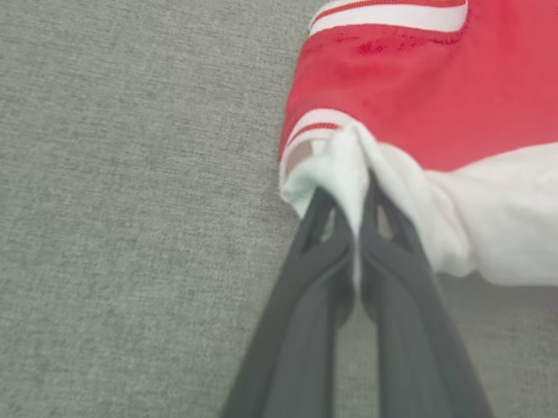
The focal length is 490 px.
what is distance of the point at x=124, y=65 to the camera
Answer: About 0.205 metres
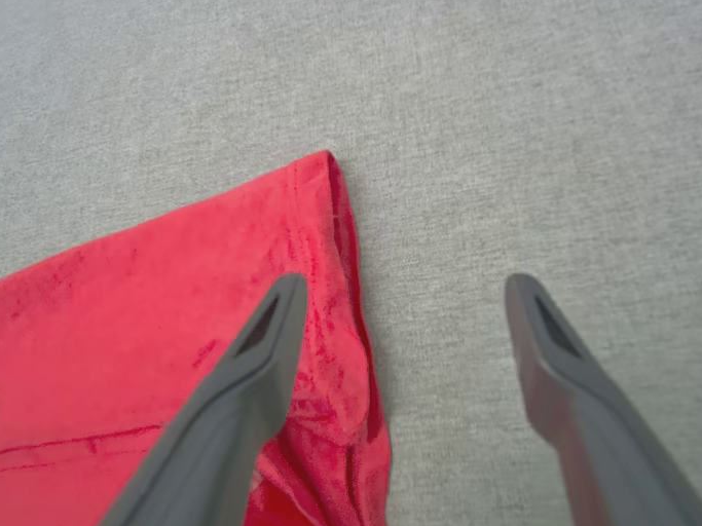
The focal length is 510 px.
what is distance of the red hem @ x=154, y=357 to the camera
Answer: About 0.194 metres
